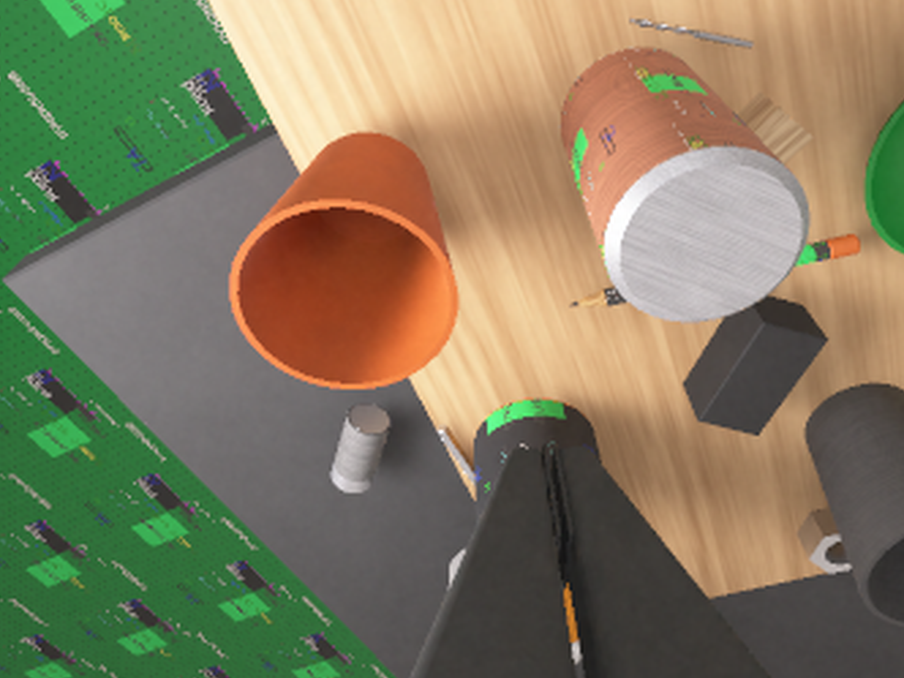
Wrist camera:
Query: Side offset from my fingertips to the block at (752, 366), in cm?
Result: right: 14.3 centimeters
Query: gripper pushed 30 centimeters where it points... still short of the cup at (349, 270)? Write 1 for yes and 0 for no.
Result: 0
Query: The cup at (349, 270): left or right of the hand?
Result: left
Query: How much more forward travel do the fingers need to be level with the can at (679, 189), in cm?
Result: approx. 11.5 centimeters
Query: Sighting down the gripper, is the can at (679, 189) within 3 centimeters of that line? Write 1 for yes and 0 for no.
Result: 0
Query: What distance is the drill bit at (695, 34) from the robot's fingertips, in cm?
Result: approx. 25.3 centimeters
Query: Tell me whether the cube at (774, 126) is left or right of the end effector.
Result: right
